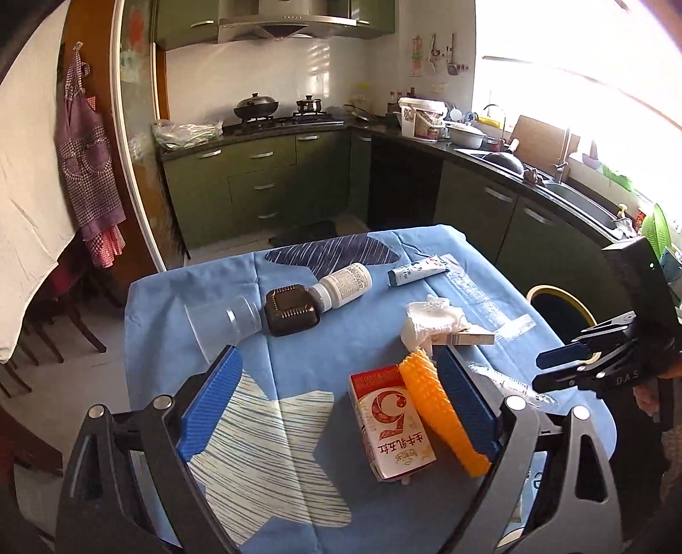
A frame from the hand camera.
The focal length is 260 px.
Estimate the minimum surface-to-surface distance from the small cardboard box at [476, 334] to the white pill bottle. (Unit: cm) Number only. 12.1
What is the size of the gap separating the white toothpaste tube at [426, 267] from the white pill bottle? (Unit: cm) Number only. 4.1
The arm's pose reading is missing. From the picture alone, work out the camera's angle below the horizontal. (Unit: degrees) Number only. 39
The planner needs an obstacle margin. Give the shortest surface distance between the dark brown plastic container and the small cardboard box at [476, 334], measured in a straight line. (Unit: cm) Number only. 14.4
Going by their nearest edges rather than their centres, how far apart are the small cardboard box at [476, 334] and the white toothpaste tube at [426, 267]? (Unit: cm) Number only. 12.9
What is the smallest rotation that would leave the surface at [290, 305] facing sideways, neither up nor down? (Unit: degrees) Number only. 84
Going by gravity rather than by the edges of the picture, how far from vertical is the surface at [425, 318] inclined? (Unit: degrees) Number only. 82
